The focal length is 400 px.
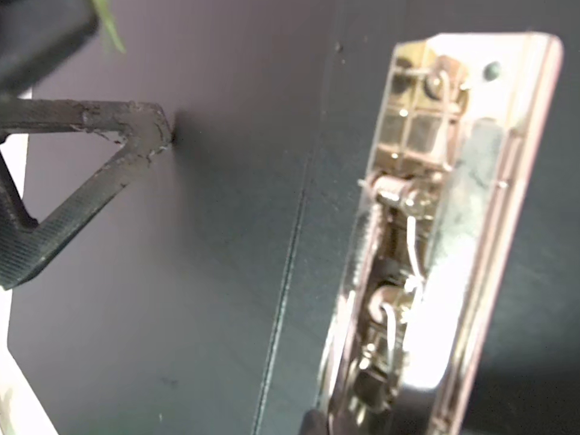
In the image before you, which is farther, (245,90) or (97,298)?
(97,298)

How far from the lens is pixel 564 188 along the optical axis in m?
0.07

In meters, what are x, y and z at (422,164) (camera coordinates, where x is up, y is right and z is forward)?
(0.011, 0.029, 0.083)

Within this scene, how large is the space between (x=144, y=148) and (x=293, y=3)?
0.246ft

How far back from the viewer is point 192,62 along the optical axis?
14.2 cm

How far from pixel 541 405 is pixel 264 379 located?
0.248ft

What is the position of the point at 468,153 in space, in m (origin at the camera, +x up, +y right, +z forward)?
(0.012, 0.036, 0.077)

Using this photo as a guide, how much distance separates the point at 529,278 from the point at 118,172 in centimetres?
13.5

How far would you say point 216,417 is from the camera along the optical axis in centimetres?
13.9

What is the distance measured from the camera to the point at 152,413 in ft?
0.54

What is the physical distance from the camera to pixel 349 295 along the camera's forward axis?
93 mm

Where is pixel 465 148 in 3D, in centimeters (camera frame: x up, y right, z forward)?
(1.3, 3.5, 7.7)

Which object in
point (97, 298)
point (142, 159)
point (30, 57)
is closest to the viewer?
point (30, 57)

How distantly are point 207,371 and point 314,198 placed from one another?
7.2 cm

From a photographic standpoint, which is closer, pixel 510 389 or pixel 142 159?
pixel 510 389

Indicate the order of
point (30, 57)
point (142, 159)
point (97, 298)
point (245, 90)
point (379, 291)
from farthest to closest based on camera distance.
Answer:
point (97, 298) → point (142, 159) → point (245, 90) → point (379, 291) → point (30, 57)

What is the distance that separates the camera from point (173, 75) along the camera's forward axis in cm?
15.1

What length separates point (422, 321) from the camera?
3.32 inches

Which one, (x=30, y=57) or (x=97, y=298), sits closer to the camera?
(x=30, y=57)

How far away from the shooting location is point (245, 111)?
0.408 ft

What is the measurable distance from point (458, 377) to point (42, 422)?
0.852ft

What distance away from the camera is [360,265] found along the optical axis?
9.1 cm

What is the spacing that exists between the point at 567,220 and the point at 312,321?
0.07 metres
